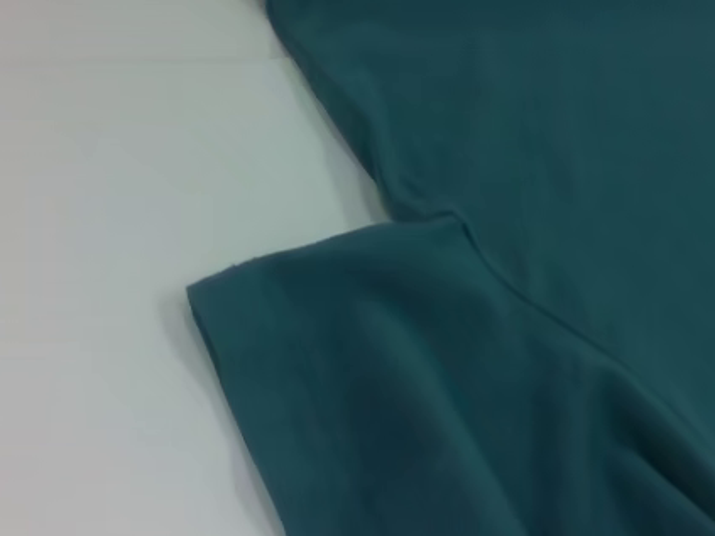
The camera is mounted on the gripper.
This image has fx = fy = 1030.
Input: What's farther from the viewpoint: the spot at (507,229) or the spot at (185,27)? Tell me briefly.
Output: Probably the spot at (185,27).
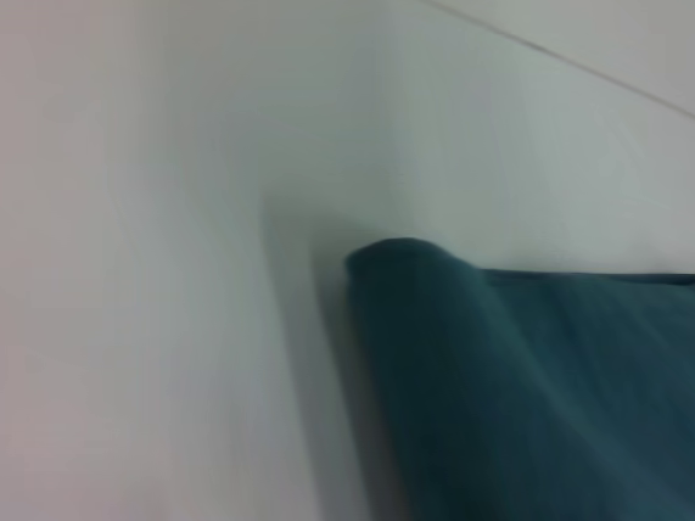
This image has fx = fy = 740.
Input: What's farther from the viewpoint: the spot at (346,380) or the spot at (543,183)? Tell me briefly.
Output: Probably the spot at (543,183).
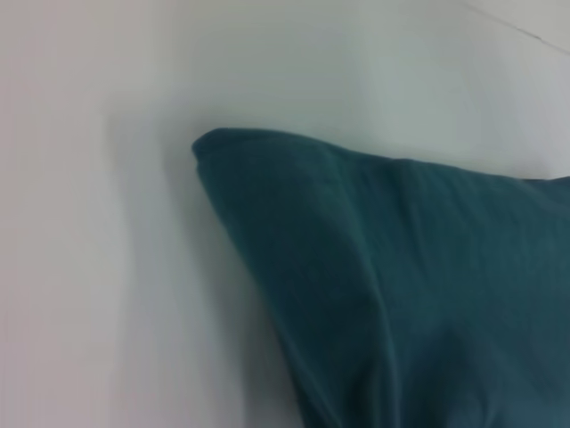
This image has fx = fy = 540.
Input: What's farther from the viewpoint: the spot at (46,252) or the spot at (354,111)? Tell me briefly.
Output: Probably the spot at (354,111).
